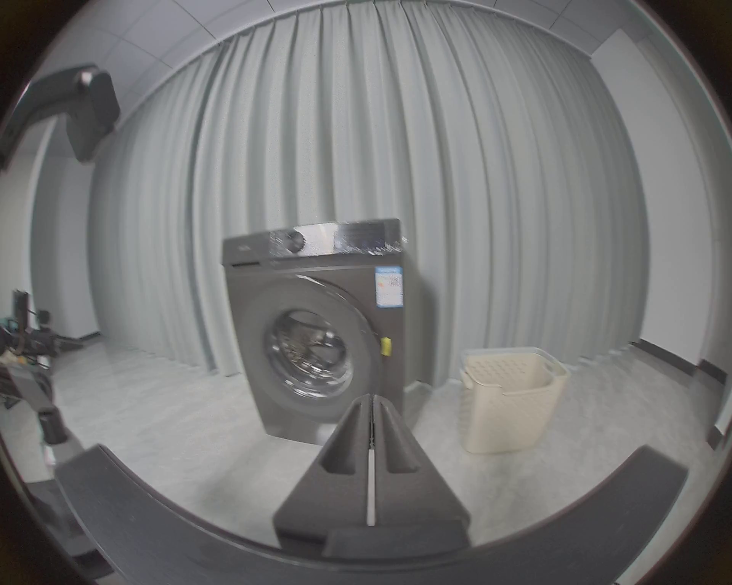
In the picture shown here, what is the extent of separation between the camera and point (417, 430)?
74.9cm

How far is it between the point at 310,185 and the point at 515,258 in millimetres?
1122

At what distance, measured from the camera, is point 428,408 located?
879mm

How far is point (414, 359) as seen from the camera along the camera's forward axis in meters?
1.05

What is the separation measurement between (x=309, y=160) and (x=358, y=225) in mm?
712

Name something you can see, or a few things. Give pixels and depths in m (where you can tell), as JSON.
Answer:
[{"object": "basket", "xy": [511, 395], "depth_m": 0.500}, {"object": "machine", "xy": [313, 335]}]

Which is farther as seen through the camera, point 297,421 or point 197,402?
point 197,402

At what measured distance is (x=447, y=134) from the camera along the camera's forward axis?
2.663 ft

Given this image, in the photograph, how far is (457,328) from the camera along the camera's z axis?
1007mm

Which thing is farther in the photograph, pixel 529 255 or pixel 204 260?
pixel 204 260

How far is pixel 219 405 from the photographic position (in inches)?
34.30

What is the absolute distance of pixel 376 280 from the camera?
0.54 m

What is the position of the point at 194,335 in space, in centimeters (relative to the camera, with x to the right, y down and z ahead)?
(-122.2, 31.2, 111.0)

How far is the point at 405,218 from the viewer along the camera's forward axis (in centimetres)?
90.8

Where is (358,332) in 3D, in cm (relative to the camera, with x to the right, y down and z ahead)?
(-2.4, 12.0, 57.2)

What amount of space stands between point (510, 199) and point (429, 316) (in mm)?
743

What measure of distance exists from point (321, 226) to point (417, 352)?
2.739ft

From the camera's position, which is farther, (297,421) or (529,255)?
(529,255)
